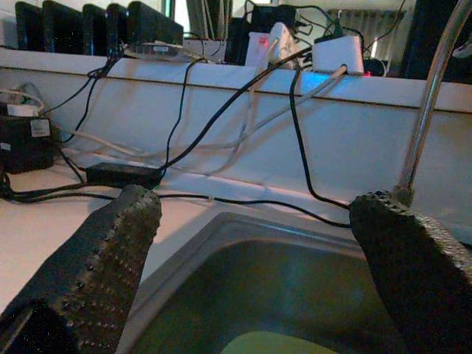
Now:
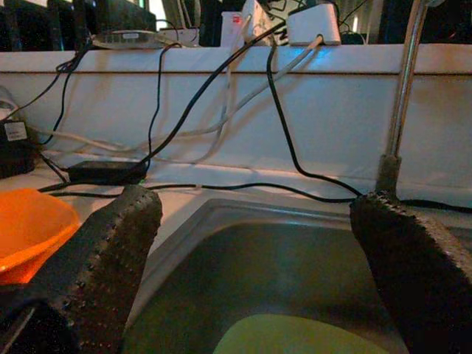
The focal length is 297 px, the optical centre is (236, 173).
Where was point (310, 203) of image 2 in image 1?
[319, 225]
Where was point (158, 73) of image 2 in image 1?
[183, 85]
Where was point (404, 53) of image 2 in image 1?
[426, 90]
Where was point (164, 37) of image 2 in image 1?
[192, 52]
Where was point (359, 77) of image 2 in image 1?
[379, 107]
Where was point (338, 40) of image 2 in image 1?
[361, 71]
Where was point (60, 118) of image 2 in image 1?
[83, 118]
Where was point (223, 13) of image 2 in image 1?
[250, 33]
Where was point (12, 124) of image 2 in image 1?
[38, 121]
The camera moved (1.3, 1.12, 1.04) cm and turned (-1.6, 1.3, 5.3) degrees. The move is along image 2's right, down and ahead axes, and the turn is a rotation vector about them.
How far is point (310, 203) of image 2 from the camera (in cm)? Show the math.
Same point in image 1: (319, 225)
Lens distortion: small
With the camera's turn undone = (319, 225) rotated by (1.6, -1.3, -5.3) degrees = (315, 209)
Parallax in y = 209 - 203 = 6 px, too small to triangulate
Depth ≈ 46.9 cm
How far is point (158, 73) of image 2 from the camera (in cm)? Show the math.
Same point in image 1: (183, 85)
Lens distortion: small
With the camera's turn undone = (183, 85) rotated by (1.6, -1.3, -5.3) degrees = (167, 81)
Parallax in x = 167 - 158 = 9 px, too small to triangulate
Depth ≈ 49.7 cm
